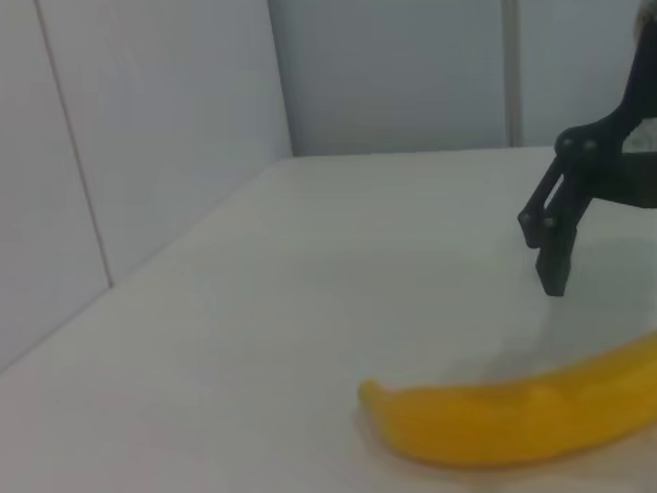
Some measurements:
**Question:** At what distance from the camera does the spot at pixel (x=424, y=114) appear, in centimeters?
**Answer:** 93.2

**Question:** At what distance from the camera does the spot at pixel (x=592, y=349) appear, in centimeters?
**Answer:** 50.0

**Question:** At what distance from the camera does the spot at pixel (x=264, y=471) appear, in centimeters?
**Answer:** 43.1

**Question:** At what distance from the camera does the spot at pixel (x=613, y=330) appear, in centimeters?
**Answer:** 51.6

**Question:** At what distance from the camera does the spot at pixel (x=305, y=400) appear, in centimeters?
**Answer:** 48.8

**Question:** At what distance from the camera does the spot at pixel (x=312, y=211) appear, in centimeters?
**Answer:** 79.0

